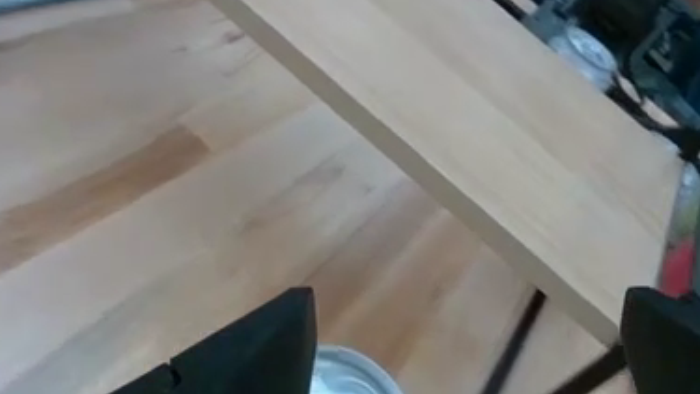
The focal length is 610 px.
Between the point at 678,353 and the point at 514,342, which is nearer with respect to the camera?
the point at 678,353

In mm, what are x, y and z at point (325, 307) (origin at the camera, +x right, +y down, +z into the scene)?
(-14, 66, 368)

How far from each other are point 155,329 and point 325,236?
129 millimetres

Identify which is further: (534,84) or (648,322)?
(534,84)

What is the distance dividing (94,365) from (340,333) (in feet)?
0.433

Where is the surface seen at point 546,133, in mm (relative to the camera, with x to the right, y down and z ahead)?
(105, -34, 315)

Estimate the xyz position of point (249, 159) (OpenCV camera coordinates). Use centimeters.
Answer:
(-6.7, -2.5, 41.8)

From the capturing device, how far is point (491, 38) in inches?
14.19

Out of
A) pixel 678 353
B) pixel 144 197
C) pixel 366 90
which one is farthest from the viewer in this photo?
pixel 144 197

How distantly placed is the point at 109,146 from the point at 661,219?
319 millimetres

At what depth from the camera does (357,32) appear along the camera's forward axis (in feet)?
0.944

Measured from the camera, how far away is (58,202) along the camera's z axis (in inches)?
13.19

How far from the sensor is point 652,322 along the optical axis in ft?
0.296

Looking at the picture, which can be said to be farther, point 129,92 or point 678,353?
point 129,92

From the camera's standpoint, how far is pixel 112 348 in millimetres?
298

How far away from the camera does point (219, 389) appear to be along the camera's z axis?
6.9 centimetres

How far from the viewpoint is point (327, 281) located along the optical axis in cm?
38.0

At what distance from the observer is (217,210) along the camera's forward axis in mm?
380

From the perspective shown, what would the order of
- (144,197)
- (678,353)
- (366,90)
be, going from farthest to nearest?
(144,197) > (366,90) > (678,353)

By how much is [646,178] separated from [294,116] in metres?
0.258

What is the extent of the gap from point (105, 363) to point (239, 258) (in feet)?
0.313

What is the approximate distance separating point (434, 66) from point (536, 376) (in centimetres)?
23.5

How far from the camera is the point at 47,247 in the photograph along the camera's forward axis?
0.316 metres
